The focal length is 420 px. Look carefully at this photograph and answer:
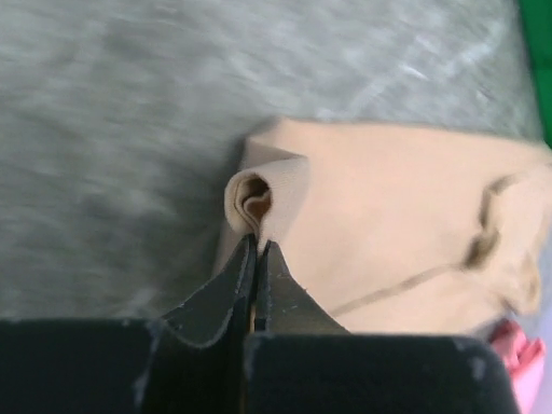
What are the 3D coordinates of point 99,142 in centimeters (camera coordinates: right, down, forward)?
(-7.2, -2.6, 17.3)

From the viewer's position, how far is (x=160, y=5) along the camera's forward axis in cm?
16.9

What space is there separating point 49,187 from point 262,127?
10.6 centimetres

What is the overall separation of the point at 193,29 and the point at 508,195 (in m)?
0.37

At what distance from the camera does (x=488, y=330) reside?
586mm

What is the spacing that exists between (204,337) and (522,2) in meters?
0.39

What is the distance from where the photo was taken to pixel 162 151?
0.19m

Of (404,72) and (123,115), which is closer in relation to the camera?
(123,115)

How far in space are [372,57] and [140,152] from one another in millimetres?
154

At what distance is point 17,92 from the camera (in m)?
0.15

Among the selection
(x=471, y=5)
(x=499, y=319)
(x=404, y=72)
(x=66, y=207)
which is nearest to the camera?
(x=66, y=207)

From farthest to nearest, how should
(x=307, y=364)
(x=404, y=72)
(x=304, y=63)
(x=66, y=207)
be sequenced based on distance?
(x=404, y=72) → (x=304, y=63) → (x=66, y=207) → (x=307, y=364)

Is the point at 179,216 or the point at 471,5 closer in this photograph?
the point at 179,216

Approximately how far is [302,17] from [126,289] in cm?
16.2

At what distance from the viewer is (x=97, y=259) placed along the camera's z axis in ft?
0.62

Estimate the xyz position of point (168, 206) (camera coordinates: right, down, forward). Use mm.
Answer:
(-52, 0, 203)

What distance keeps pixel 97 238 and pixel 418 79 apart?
0.764ft

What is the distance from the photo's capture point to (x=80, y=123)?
6.51 inches

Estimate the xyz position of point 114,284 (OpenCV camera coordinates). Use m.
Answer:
(-0.076, 0.036, 0.199)

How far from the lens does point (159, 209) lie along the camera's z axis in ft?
0.66

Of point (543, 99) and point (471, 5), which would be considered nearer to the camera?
point (471, 5)

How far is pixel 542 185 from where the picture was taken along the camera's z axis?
1.597 feet

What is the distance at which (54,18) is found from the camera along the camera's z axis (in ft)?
0.48
